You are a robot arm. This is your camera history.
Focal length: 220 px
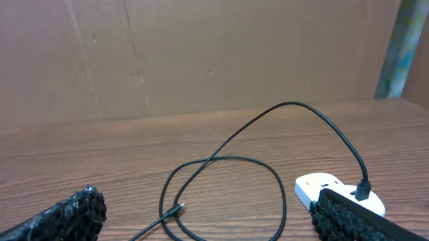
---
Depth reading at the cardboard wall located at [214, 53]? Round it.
57 cm
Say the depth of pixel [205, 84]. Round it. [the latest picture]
61 cm
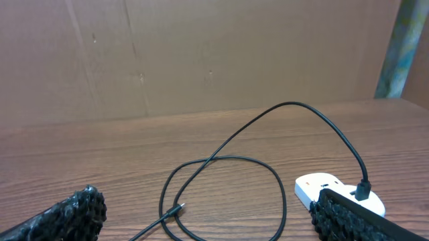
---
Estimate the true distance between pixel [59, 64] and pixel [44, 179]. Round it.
32 cm
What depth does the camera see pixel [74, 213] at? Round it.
7 cm
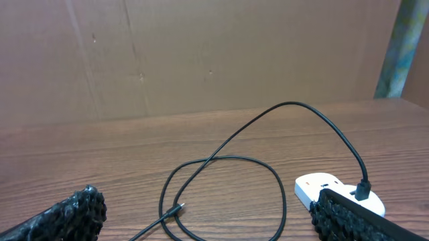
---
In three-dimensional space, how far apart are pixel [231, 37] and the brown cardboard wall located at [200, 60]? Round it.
10 cm
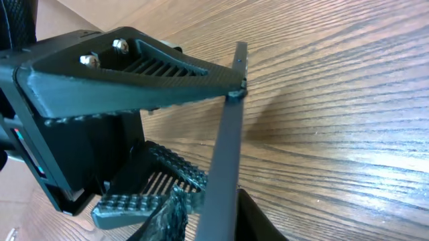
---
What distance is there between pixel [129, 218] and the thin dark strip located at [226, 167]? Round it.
10 cm
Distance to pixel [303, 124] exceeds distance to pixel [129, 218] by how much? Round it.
7 cm
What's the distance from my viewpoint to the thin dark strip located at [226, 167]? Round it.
6 cm
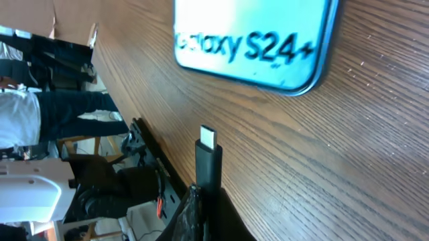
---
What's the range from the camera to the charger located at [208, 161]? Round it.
9 cm
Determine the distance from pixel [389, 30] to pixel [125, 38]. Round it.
53 cm
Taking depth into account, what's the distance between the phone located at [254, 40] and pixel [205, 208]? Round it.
6 cm
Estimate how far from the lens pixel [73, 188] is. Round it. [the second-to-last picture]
12 cm
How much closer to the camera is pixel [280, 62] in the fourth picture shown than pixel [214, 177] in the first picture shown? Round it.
14 cm
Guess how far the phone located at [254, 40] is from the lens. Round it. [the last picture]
8 cm
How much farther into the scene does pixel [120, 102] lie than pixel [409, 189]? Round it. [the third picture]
31 cm
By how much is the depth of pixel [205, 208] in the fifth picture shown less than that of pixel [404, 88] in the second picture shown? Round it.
53 cm
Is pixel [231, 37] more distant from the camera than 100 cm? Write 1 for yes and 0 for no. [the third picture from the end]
0
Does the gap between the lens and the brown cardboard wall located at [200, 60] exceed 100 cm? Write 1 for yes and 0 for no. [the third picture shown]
0
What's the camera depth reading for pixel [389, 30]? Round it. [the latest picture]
18 cm
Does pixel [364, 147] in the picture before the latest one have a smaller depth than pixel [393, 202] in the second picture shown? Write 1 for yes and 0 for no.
1
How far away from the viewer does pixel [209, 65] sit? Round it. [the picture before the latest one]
10 cm
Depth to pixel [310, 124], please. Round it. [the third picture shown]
52 cm
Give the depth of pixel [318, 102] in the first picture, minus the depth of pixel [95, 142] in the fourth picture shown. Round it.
51 cm
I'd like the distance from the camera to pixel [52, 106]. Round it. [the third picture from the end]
63 cm
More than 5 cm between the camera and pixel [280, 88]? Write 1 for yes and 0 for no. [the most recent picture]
1
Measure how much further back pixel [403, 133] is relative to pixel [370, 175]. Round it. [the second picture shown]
10 cm
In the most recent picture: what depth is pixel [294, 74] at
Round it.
7 cm
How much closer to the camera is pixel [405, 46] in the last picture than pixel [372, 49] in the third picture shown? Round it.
40 cm
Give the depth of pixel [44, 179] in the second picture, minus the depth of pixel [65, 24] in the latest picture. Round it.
-24 cm
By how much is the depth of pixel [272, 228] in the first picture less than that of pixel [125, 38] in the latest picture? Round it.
26 cm
